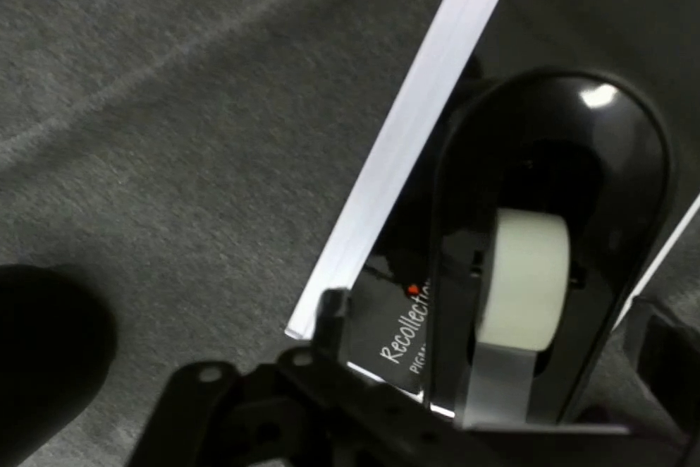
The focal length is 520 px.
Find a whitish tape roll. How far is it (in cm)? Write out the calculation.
Position in the image: (521, 311)
Edges: (515, 347), (538, 213)
Apparent size = √((538 − 515)² + (347 − 213)²) = 136 px
True size ≈ 3.9 cm
Depth = focal length × true size ÷ apparent size = 520 × 3.9 ÷ 136 = 14.9 cm
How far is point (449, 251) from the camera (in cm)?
16.8
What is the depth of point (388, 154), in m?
0.20
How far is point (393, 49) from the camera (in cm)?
20.7
